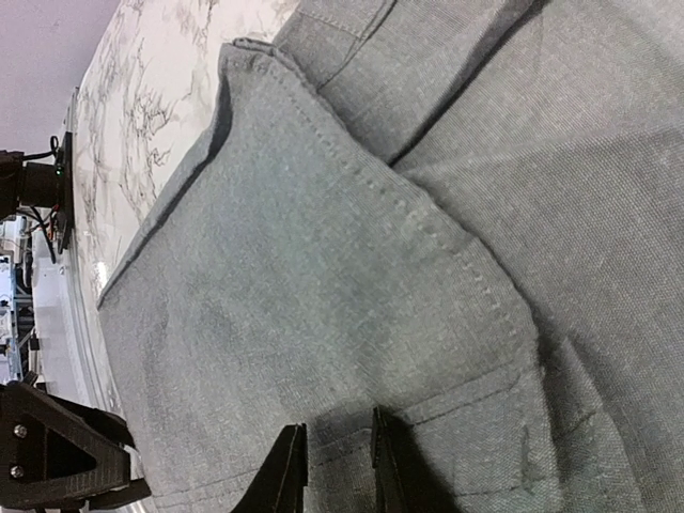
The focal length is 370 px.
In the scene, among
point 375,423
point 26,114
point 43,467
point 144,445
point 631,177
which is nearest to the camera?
point 631,177

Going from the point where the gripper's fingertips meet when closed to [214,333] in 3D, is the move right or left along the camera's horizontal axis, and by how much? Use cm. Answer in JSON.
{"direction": "left", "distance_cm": 5.0}

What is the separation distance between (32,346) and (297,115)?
0.875 m

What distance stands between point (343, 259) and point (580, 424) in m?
0.075

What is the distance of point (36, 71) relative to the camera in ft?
1.411

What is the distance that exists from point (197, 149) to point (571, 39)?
0.509ft

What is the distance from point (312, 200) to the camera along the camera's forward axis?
0.112 m

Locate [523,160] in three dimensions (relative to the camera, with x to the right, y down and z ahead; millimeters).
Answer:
(44, -22, 76)

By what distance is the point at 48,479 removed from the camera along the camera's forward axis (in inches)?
4.47

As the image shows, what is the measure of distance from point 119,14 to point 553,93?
530 mm

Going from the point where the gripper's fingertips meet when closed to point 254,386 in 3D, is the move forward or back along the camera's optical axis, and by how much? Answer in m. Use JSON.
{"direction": "forward", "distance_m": 0.033}

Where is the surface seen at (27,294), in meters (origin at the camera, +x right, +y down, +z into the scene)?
(-2.896, 0.377, 2.637)

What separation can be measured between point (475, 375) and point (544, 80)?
0.073m

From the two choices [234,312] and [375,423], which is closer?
[375,423]

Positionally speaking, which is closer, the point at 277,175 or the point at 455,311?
the point at 455,311

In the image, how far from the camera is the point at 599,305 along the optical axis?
64 millimetres

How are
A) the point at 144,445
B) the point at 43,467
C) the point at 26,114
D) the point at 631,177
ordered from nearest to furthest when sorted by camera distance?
the point at 631,177
the point at 43,467
the point at 144,445
the point at 26,114

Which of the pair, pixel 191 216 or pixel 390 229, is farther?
pixel 191 216

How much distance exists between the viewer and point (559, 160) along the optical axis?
7.0 cm

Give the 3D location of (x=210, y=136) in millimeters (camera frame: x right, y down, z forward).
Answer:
(-55, -53, 152)

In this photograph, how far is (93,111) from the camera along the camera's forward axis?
355mm

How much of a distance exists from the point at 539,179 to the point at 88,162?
420mm

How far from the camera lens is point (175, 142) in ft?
0.624

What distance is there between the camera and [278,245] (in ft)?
0.401

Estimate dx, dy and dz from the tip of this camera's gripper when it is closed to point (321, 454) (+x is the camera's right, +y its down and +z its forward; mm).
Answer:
(-5, 9, 7)

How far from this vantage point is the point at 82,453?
12.4 cm

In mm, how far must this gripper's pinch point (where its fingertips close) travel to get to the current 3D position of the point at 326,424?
10
